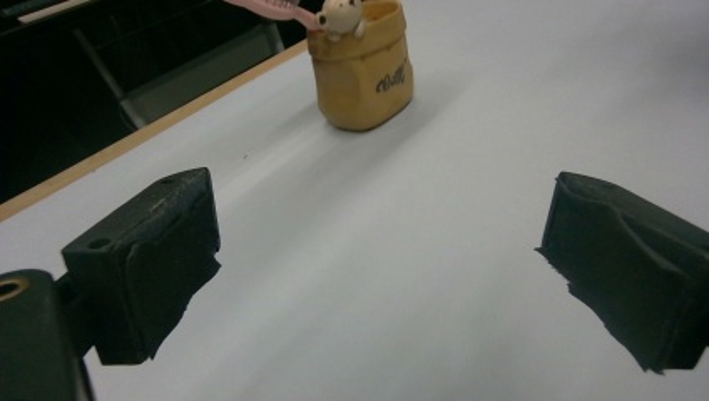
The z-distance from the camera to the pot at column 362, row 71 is 26.4 cm.
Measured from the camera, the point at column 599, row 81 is 27.6 cm away.
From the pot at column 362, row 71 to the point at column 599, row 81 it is 18.3 cm.
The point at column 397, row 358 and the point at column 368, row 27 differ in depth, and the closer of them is the point at column 397, row 358.
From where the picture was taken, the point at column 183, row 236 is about 7.9 cm away.
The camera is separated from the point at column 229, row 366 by 17.0 cm.
